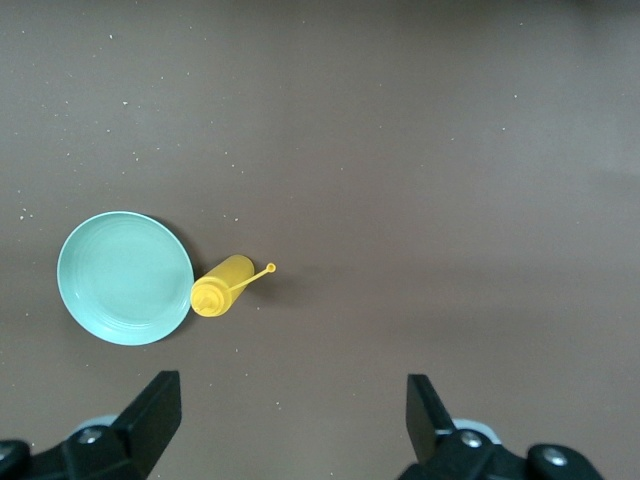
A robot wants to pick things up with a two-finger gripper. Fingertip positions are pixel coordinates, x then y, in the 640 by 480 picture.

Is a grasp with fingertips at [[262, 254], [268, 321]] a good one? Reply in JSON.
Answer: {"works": false, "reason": "off_balance"}

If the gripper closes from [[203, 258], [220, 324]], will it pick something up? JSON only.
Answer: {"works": true}

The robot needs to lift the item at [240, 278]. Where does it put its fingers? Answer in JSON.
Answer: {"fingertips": [[222, 256], [228, 323]]}

